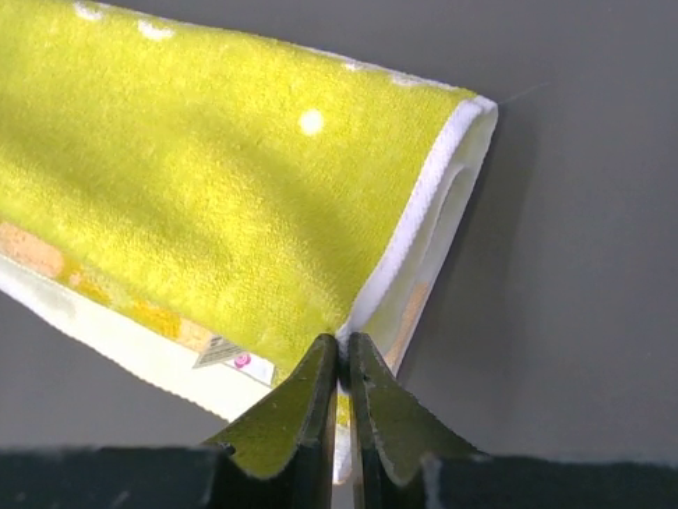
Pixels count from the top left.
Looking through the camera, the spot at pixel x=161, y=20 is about 22.7 centimeters away.
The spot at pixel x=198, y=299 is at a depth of 16.8 centimeters.
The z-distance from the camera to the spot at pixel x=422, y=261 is 18.1 centimeters.
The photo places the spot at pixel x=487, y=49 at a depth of 19.8 centimeters.
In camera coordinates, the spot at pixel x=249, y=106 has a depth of 19.7 centimeters.
